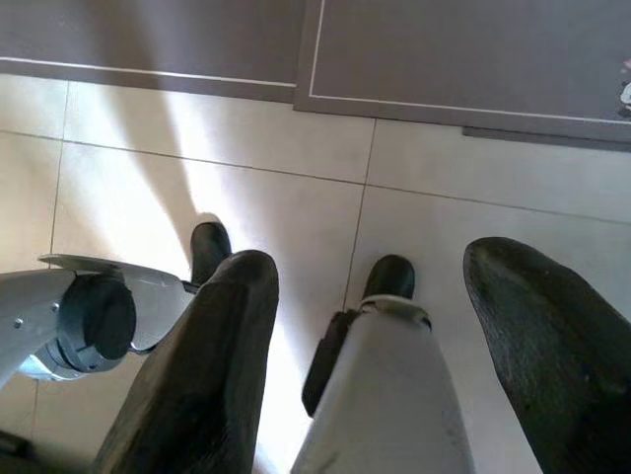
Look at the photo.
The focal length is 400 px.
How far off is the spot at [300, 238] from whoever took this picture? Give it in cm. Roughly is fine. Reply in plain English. That's 63cm.
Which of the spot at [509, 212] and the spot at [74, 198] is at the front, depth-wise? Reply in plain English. Should be the spot at [509, 212].
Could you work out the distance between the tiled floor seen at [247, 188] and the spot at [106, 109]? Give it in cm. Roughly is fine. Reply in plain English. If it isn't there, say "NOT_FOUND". approx 30cm
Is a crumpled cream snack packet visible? No.
